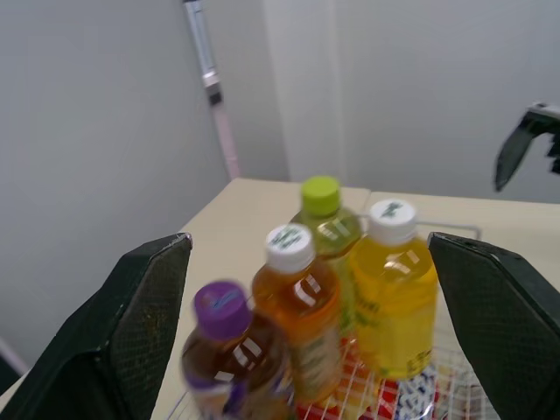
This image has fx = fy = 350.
> If the gripper drifted off the purple cap @ column 224, row 315 and ended up over the yellow cap @ column 319, row 190, which way did it drift, right or left?
right
> For someone facing the camera, would it be right to tell them the yellow cap @ column 319, row 190 is on their left compared to the purple cap @ column 224, row 315?
yes
